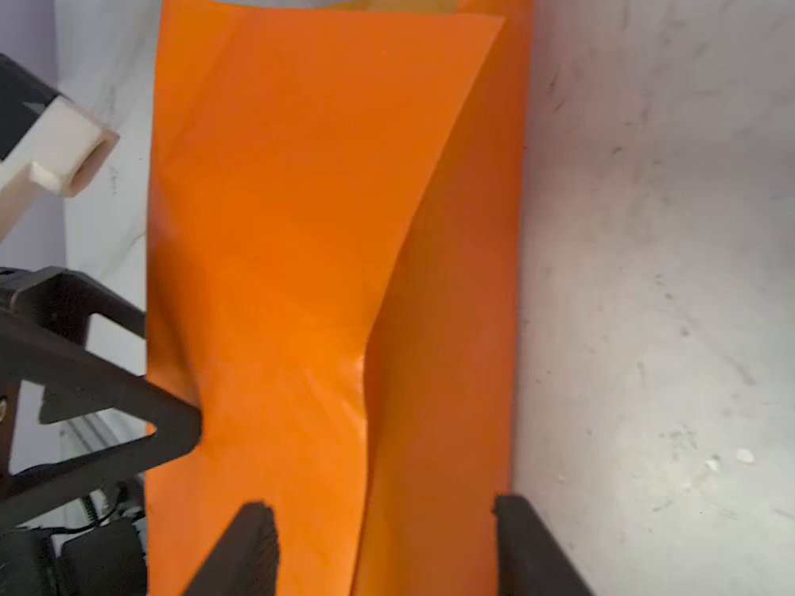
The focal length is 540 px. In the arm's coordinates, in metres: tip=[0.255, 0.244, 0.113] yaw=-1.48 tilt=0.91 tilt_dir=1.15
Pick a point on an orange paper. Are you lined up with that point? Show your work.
Orange paper: pixel (342, 124)
Going straight down, the gripper lands at: (626, 391)
Gap right in the picture ≈ -0.055 m
Gap up in the picture ≈ 0.072 m
Picture right, in the arm's axes = (cos(yaw), sin(yaw)) = (cos(-1.48), sin(-1.48)) = (0.091, -0.996)
Picture up, in the arm's axes = (-sin(yaw), cos(yaw)) = (0.996, 0.091)
Move = gap right × picture right + gap up × picture up = -0.055 × (0.091, -0.996) + 0.072 × (0.996, 0.091) = (0.067, 0.061) m
New position = tip + move = (0.255, 0.244) + (0.067, 0.061) = (0.322, 0.305) m
Distance to move = √(0.067² + 0.061²) = 0.091 m
Lined up (within 0.02 m)? 0.091 ≥ 0.02, so no
